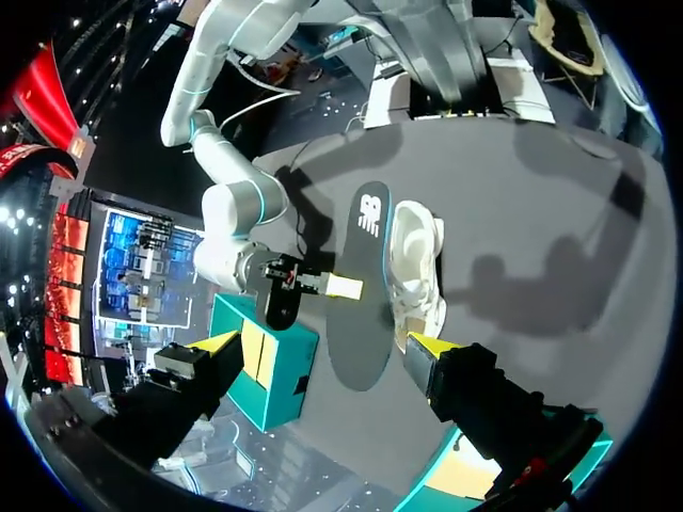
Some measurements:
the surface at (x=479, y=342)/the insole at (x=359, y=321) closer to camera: the insole at (x=359, y=321)
